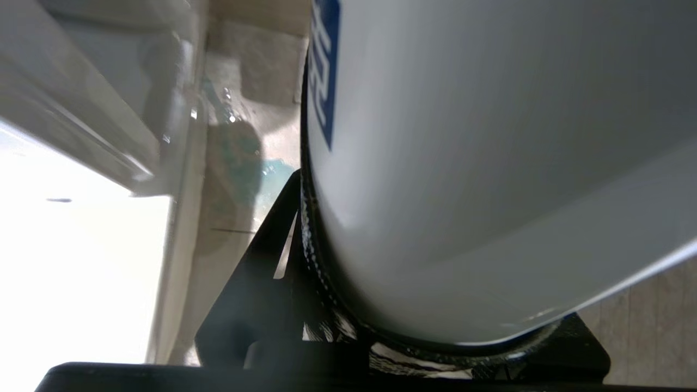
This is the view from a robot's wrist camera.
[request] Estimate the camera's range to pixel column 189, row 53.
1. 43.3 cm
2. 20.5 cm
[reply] 2
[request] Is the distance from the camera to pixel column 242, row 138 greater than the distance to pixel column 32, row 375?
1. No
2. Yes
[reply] 2
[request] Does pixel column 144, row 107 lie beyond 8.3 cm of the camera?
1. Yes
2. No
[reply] 1
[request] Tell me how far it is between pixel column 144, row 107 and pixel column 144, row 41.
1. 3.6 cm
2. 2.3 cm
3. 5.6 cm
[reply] 1
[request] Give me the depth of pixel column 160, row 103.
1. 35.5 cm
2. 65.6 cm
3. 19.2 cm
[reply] 3
